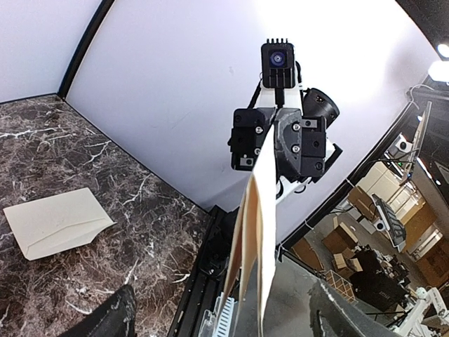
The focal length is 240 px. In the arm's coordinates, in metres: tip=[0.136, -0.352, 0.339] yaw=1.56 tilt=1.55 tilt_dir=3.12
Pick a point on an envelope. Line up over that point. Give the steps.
Envelope: at (52, 225)
Spot straight below the gripper: below the picture
Error right in the picture ≈ -0.166 m
Error up in the picture ≈ 0.234 m
Picture right, in the arm's axes = (cos(yaw), sin(yaw)) = (cos(1.56), sin(1.56)) = (0.011, 1.000)
Picture up, in the arm's axes = (-sin(yaw), cos(yaw)) = (-1.000, 0.011)
Move = error right × picture right + error up × picture up = -0.166 × (0.011, 1.000) + 0.234 × (-1.000, 0.011) = (-0.236, -0.163) m
Goal = tip + move = (0.136, -0.352) + (-0.236, -0.163) = (-0.100, -0.515) m
Length of the move = √((-0.236)² + (-0.163)²) = 0.287 m
Already lined up (within 0.02 m)? 0.287 ≥ 0.02, so no
